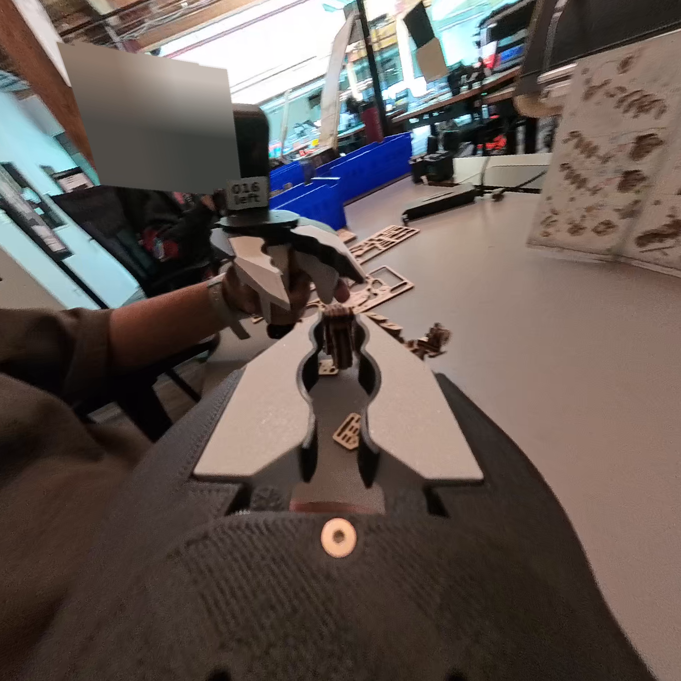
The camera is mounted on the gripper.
How far off is the instruction sheet near 608,165 from whoever took this picture (cm)?
25.9
How far off is the layered wooden wheel assembly near 337,343 from whoever took this picture (cm)?
15.4
How far off is the spot at 409,246 from whoever took this picture (cm)?
47.9
How far off is the spot at 398,463 from whoever took this picture (cm)?
6.7
How far off is the spot at 508,87 from whoever took this picture (cm)?
181.8
How far off is the spot at 475,667 from whoever took this picture (cm)?
3.8
Tell me the distance from the viewpoint to the spot at 603,180. In cm, please.
26.5
